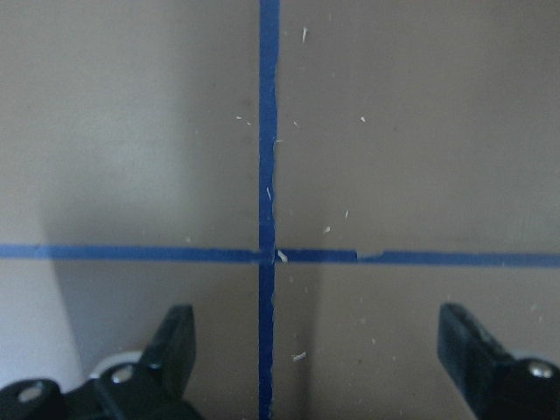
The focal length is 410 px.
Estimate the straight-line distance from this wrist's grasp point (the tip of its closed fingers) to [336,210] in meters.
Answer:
0.090

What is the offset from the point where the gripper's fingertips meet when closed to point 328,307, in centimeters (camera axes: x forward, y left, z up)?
(10.4, -1.5, -2.5)

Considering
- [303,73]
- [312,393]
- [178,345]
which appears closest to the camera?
[178,345]

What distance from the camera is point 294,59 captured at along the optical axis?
21.0 cm

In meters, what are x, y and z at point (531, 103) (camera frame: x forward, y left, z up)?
(0.217, -0.130, 0.056)

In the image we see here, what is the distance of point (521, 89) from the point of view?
0.214 metres

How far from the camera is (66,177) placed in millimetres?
234

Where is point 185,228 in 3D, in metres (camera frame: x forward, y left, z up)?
(0.245, 0.061, -0.012)

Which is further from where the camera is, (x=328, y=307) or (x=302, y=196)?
(x=328, y=307)

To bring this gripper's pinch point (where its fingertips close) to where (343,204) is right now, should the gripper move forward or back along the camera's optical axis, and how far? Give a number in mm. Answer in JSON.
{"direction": "forward", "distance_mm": 79}

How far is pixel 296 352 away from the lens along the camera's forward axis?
0.904ft

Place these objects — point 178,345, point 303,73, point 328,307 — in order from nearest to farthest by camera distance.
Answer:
point 178,345, point 303,73, point 328,307

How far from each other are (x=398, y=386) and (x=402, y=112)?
188mm

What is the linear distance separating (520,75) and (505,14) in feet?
0.104

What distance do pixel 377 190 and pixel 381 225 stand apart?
0.073ft

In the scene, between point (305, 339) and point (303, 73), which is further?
point (305, 339)

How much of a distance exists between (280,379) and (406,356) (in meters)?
0.087

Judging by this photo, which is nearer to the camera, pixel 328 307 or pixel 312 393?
pixel 328 307

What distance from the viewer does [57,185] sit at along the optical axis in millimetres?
236

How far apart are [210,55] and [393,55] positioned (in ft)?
0.308

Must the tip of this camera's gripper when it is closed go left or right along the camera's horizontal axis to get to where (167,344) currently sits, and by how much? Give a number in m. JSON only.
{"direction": "left", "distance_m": 0.045}

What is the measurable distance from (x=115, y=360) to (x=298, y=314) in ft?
0.425

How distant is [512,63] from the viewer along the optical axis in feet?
0.689

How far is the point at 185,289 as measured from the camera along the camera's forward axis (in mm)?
259

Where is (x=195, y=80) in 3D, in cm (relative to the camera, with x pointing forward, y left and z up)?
(21.5, 4.8, 6.8)

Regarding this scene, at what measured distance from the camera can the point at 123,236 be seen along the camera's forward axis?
0.247m

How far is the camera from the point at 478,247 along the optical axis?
24.7 centimetres
